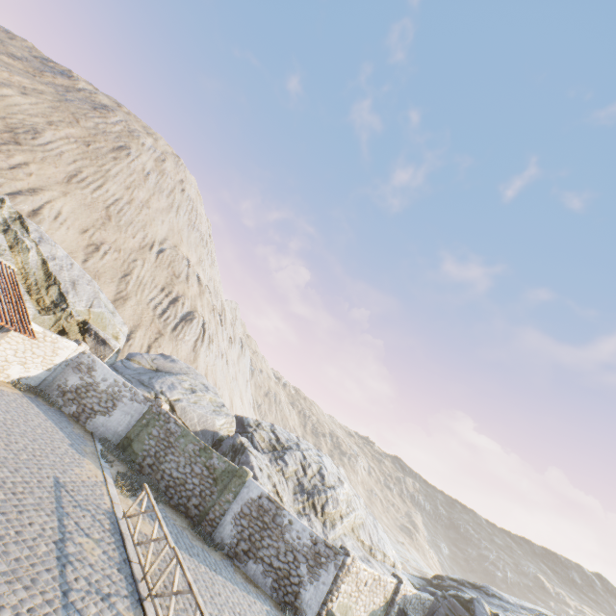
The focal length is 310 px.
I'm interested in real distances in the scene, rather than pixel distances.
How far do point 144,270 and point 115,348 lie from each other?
32.1 m

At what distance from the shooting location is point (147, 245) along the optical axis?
2078 inches

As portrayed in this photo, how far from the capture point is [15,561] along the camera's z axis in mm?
6824

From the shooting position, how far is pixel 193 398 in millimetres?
20859

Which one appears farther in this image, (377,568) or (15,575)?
(377,568)

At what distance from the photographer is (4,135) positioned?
38.6 metres

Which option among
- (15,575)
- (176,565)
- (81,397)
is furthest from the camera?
(81,397)

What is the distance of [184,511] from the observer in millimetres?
14922

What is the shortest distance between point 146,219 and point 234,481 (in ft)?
180

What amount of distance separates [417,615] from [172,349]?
37.3m

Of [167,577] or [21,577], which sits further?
[167,577]

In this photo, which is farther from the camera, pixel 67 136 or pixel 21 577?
pixel 67 136

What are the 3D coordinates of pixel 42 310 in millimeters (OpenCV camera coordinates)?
(-15645, 142, 18172)

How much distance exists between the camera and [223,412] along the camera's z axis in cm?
2212

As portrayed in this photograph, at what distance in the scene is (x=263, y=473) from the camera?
60.0 ft

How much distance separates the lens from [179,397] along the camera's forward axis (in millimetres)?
19891

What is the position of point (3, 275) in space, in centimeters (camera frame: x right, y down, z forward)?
(-1217, -129, 1230)

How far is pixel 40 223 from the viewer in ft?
115

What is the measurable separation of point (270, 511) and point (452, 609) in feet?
43.3

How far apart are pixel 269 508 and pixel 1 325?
527 inches

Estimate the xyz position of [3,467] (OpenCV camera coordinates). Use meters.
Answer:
(-9.29, 4.86, 9.39)

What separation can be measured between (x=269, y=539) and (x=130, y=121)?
86990mm

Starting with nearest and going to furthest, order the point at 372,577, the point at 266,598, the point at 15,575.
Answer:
the point at 15,575 < the point at 266,598 < the point at 372,577
